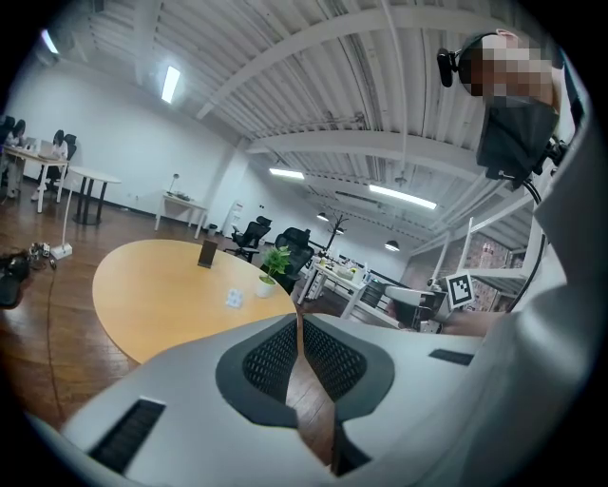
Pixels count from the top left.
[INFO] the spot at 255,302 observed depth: 67.0 cm
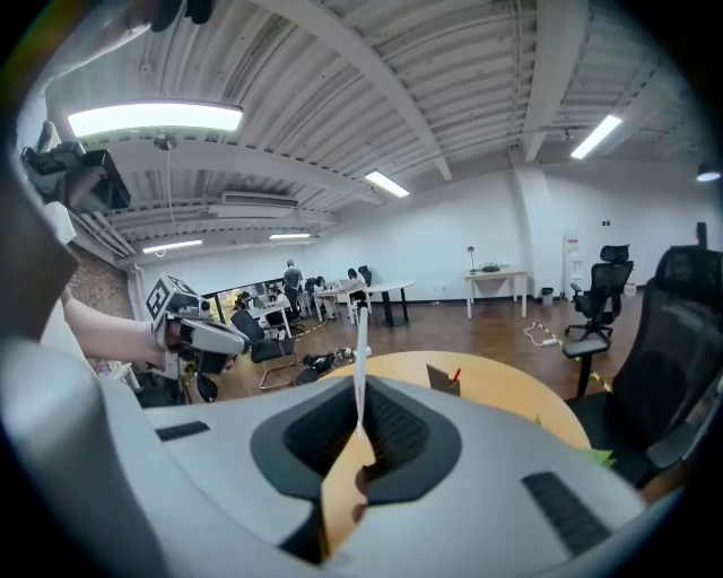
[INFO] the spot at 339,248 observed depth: 524.3 cm
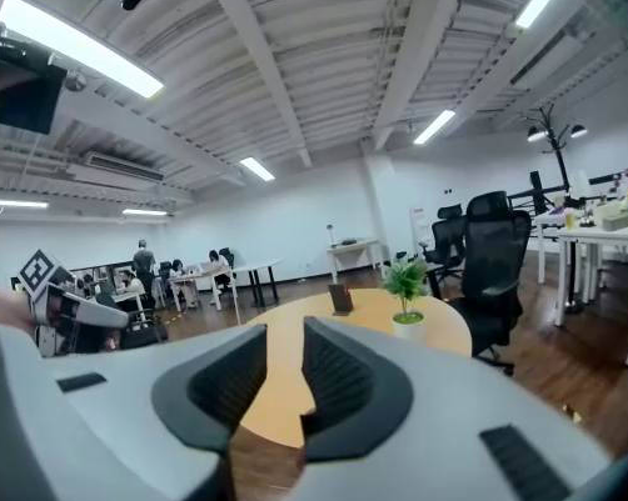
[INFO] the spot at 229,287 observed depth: 450.7 cm
